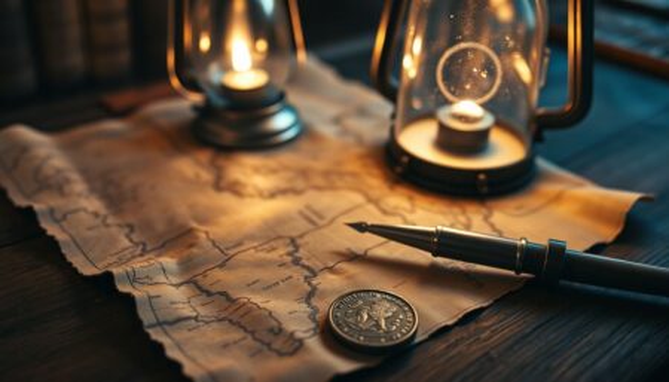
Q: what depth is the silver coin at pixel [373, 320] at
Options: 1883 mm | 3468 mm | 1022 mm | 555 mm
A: 555 mm
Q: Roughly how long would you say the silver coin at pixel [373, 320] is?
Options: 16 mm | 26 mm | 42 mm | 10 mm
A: 42 mm
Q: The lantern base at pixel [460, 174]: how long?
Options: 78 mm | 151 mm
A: 78 mm
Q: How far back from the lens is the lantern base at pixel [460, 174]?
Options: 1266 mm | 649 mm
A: 649 mm
